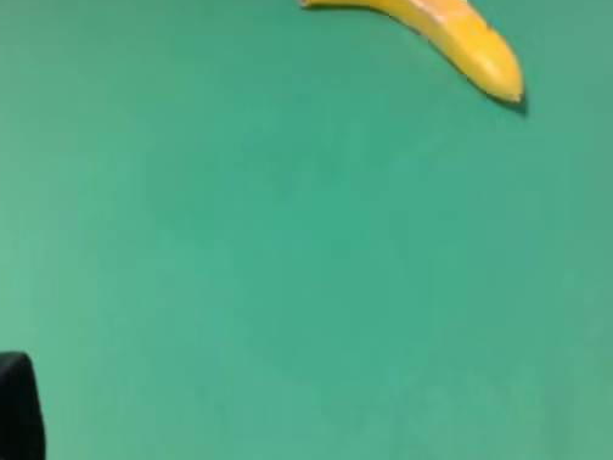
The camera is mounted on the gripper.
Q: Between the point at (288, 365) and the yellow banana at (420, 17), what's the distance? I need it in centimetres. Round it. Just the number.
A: 29
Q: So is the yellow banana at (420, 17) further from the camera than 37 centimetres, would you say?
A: Yes
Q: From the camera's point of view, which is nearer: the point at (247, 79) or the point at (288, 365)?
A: point at (288, 365)
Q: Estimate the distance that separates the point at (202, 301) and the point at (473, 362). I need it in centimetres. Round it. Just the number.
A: 15
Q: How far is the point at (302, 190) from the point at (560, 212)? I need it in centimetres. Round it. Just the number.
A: 16
